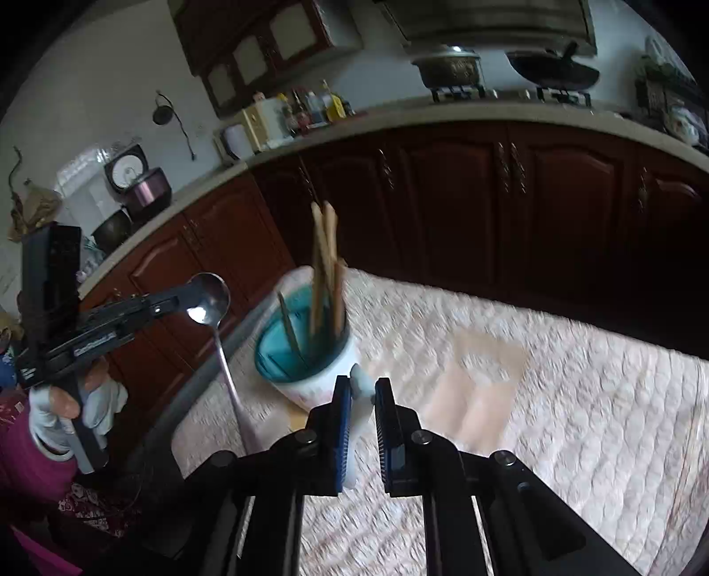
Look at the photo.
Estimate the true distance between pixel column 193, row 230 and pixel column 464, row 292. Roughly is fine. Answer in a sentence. I get 1220 mm.
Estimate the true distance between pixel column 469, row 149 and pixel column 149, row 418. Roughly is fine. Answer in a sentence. I get 1761 mm.
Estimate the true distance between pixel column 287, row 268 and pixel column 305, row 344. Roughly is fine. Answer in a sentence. I get 1312 mm.
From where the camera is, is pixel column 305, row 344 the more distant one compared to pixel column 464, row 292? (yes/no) No.
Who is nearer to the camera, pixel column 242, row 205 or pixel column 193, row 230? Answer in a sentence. Pixel column 193, row 230 is the nearer one.
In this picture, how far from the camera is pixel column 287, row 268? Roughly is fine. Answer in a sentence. It's roughly 1570 mm from the lens.
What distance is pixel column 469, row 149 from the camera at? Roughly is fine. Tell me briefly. 639 mm or so.
